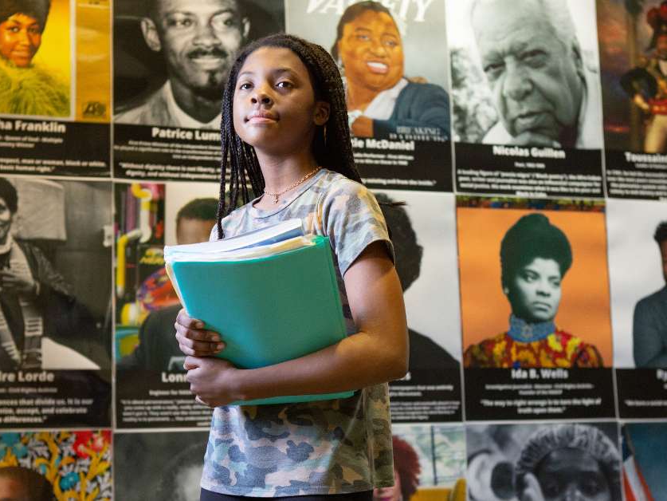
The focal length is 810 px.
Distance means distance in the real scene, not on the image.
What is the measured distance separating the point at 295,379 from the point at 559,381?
1.91 m

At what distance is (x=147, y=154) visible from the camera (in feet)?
8.33

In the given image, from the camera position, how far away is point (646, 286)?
9.68ft

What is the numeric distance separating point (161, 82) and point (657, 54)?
1856 millimetres

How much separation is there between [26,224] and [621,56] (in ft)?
7.16

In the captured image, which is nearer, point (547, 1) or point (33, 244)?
point (33, 244)

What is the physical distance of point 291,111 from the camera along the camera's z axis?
133cm

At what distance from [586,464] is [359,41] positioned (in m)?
1.65

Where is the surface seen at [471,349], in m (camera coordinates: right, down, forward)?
(0.47, 0.33, 2.74)

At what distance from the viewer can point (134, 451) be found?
2.41 metres

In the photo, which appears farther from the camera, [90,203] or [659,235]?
[659,235]

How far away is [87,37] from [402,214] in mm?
1165

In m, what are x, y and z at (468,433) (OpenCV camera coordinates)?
(0.45, 0.61, 2.70)

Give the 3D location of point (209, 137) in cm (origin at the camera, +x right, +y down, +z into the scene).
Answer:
(-40, -36, 261)

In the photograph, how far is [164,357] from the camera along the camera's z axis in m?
2.47

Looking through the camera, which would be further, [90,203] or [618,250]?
[618,250]

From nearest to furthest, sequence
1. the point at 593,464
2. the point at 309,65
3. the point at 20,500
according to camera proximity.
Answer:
1. the point at 309,65
2. the point at 20,500
3. the point at 593,464

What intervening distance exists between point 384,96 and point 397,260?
0.57 m

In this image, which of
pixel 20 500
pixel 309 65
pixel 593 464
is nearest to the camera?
pixel 309 65

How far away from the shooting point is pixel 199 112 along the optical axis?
103 inches

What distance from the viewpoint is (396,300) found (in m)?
1.17

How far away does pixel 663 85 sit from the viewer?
10.1ft

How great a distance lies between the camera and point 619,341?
9.50 ft
